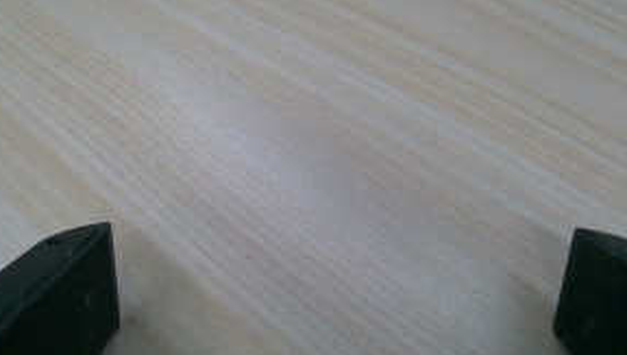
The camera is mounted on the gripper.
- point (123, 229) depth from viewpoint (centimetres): 11
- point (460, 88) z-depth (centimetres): 13
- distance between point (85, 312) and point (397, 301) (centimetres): 6
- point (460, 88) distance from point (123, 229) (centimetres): 9
